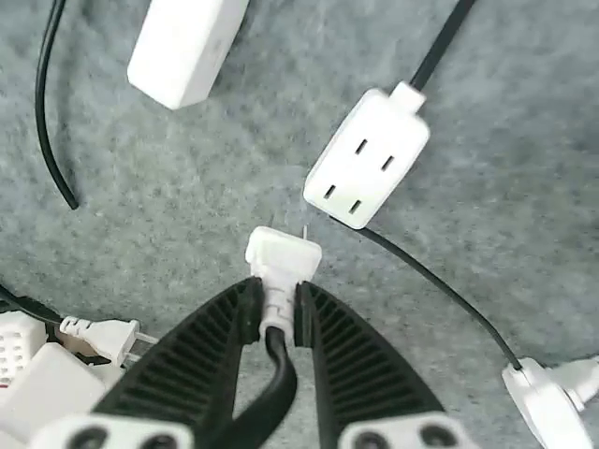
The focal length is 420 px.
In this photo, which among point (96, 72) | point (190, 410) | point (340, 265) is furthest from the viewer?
point (340, 265)

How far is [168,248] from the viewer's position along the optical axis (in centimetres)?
21.5

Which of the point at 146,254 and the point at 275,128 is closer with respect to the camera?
the point at 275,128

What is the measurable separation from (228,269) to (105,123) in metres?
0.090

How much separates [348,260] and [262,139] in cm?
7.3

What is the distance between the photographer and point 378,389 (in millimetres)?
90

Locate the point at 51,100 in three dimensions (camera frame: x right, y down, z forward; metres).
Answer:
(-0.113, -0.055, 0.186)

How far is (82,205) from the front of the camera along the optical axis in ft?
0.681

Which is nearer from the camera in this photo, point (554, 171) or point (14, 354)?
point (554, 171)

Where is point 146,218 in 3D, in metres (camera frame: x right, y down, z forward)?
(-0.080, -0.003, 0.209)

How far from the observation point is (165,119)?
187 mm

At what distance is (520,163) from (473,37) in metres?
0.058

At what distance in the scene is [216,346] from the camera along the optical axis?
102mm

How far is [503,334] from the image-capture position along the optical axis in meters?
0.227

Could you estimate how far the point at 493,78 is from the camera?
17.2cm

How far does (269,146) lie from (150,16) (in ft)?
0.224

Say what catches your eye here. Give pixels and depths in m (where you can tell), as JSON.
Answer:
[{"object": "white block", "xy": [188, 43], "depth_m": 0.145}, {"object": "grey carpet", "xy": [523, 235], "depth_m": 0.201}, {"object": "white two-prong plug", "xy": [284, 252]}, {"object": "white outlet", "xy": [366, 160], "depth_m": 0.168}]

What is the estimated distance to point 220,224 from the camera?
0.208m
